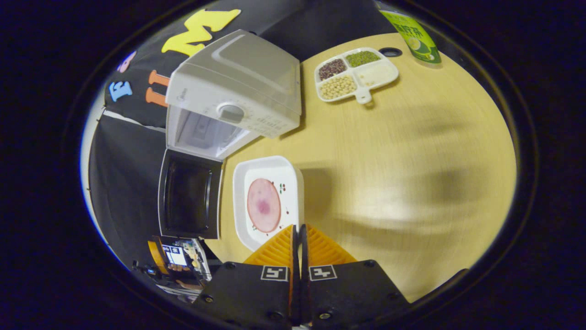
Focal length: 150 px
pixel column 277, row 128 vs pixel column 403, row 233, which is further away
pixel column 277, row 128
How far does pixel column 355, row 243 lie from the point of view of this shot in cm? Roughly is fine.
16 cm
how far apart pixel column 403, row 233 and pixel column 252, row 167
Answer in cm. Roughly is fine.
24 cm
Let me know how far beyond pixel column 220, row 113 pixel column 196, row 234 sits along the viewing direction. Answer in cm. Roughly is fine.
21 cm
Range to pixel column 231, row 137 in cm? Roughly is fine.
40 cm
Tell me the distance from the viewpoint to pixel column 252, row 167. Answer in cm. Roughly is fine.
23 cm
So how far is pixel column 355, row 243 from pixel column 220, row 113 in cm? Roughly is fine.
28 cm
